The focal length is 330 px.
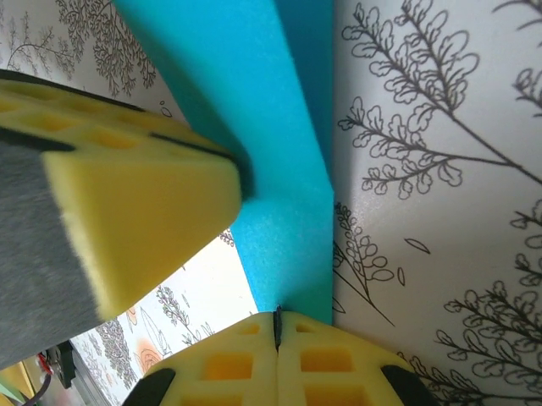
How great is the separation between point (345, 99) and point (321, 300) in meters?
0.048

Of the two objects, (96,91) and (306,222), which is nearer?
(306,222)

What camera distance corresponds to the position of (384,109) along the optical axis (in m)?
0.061

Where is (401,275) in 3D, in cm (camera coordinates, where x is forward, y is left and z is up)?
(6.7, -2.6, -1.5)

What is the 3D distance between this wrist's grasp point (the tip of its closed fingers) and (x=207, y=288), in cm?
3.6

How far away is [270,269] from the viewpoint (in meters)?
0.089

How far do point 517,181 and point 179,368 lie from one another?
6.7 centimetres

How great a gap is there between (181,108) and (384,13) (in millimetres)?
59

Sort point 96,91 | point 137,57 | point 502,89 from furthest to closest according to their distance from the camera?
point 96,91, point 137,57, point 502,89

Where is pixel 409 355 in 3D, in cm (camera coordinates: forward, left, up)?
(7.1, -2.9, -3.3)

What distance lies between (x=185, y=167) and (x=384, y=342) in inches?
2.29

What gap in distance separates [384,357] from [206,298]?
72 mm

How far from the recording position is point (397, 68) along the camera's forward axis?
57 millimetres

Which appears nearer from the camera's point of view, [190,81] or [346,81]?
[346,81]

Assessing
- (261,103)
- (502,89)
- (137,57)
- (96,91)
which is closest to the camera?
(502,89)

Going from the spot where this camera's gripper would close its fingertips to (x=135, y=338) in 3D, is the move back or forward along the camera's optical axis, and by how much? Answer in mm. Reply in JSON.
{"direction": "forward", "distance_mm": 92}

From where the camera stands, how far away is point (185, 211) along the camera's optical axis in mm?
70

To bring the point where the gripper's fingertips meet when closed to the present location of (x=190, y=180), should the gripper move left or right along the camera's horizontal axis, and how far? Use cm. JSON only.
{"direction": "left", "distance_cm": 1.8}

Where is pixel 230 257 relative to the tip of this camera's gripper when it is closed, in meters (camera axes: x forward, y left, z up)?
(0.011, 0.015, 0.018)

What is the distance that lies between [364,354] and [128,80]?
11.6 cm

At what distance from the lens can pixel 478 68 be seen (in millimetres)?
50

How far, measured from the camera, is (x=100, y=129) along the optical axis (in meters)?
0.068

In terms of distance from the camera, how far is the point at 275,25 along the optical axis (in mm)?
65

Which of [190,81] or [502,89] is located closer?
[502,89]

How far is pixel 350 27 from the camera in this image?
2.40 inches

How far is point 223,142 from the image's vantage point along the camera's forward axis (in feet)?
0.281

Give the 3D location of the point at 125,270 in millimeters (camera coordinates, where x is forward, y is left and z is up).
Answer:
(63, 28, -13)
